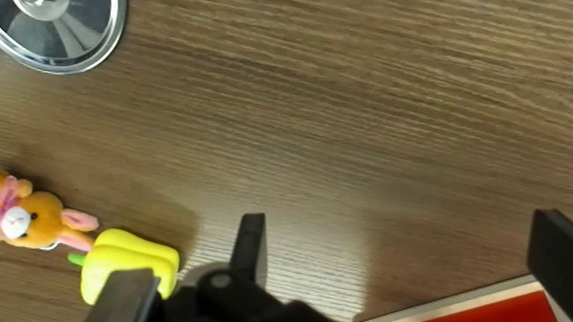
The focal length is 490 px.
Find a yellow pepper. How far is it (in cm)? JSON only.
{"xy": [121, 252], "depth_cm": 32.6}
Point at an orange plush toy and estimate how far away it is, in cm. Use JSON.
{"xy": [18, 216], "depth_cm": 31.6}
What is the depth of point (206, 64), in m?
0.283
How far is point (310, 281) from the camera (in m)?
0.345
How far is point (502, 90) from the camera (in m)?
0.266
